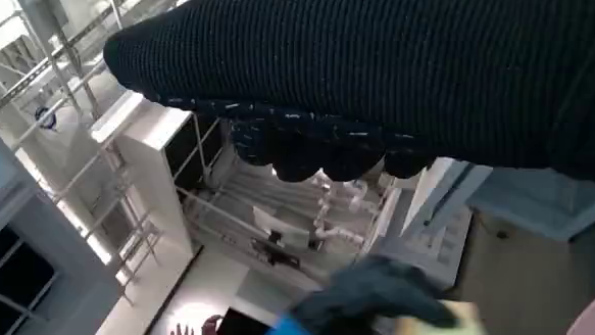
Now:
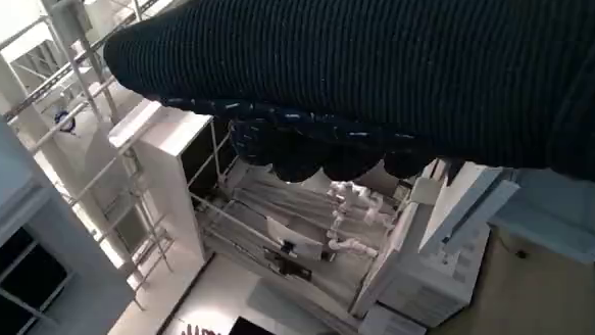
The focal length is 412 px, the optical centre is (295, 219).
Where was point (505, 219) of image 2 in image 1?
[486, 201]
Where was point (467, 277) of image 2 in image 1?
[451, 259]
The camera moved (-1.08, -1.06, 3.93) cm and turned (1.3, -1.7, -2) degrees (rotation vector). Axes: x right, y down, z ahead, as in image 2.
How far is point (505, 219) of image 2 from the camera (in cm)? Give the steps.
Same point in image 1: (486, 201)
Lens distortion: small
Corrected for the turn = (486, 201) rotated by (-1.3, 1.7, 2) degrees = (501, 217)
Parallax in x = 501 - 505 = -4 px, too small to triangulate
Depth by eye ~ 192.7 cm
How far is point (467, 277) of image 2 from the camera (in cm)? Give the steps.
Same point in image 1: (451, 259)
Lens distortion: small
Corrected for the turn = (451, 259) rotated by (-1.3, 1.7, 2) degrees = (464, 275)
Parallax in x = 464 - 467 = -3 px, too small to triangulate
Depth by eye ~ 337.3 cm
